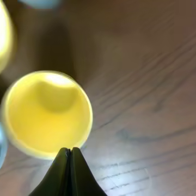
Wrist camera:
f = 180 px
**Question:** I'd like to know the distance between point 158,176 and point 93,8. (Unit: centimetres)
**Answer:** About 23.5 centimetres apart.

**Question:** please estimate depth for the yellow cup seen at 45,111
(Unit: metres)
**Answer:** That's 0.221 metres.

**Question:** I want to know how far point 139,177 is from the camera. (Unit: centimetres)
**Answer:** Point 139,177 sits about 25.8 centimetres away.

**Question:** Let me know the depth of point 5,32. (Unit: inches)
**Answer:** I'd say 8.0 inches.

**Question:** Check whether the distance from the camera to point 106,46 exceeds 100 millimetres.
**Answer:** Yes

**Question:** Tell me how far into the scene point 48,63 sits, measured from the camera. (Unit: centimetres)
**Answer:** Looks like 21.7 centimetres.

